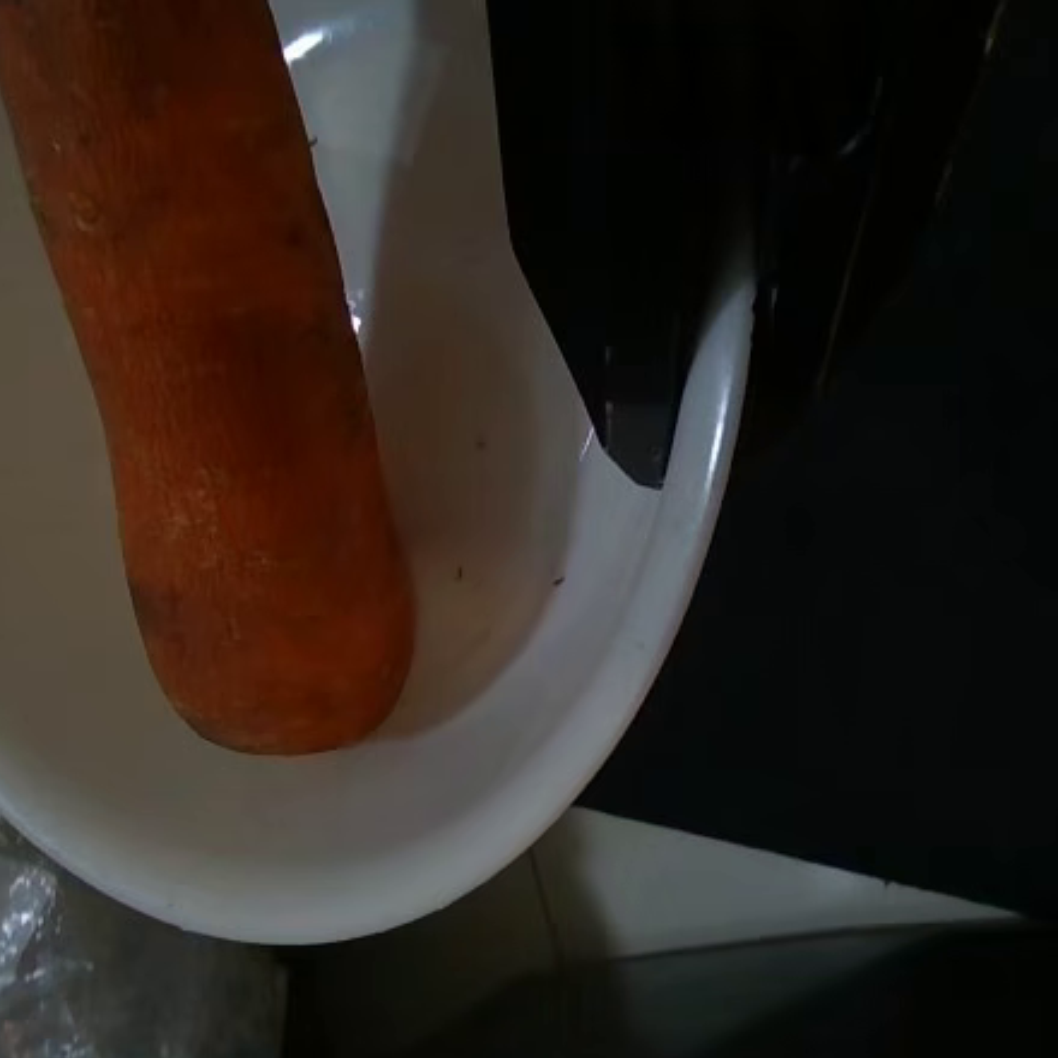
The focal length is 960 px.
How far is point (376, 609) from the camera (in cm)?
12.2
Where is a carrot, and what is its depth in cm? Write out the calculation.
Position in the image: (220, 359)
Endpoints: (95, 392), (351, 325)
Apparent size = √((351 - 95)² + (392 - 325)²) = 265 px
True size ≈ 3.0 cm
Depth = focal length · true size / apparent size = 960 · 3.0 / 265 = 10.9 cm
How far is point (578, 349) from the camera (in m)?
0.075
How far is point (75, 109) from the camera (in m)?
0.097
